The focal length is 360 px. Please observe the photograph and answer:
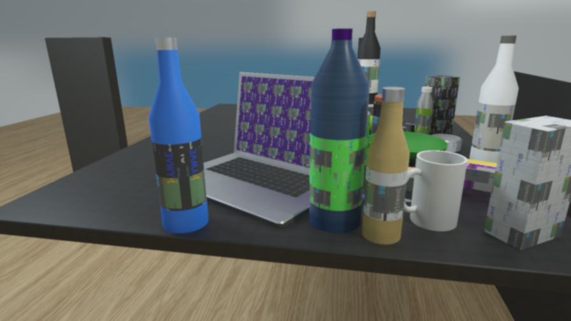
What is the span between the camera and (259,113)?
885mm

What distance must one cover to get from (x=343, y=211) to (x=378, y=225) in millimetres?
59

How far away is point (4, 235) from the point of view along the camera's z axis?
1.967 m

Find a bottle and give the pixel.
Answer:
[424,111]

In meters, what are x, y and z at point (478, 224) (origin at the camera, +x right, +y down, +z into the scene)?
(0.324, 0.107, 0.599)

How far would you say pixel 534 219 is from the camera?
0.515 metres

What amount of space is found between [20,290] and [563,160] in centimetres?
192.6

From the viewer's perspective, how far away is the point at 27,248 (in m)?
1.849

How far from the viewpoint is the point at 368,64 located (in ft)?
3.911

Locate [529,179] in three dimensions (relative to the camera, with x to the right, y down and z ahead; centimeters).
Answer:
(34.0, 2.6, 49.8)

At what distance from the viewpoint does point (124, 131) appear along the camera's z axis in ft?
8.491

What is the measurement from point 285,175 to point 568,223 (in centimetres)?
51.5

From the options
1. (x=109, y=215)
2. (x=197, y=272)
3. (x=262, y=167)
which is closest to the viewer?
(x=109, y=215)

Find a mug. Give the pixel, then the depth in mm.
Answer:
[436, 190], 559 mm

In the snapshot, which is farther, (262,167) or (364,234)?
(262,167)

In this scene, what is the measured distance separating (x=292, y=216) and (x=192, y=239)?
0.167 metres

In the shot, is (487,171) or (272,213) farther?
(487,171)

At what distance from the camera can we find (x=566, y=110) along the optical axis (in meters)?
1.083

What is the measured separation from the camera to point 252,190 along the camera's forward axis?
2.344ft
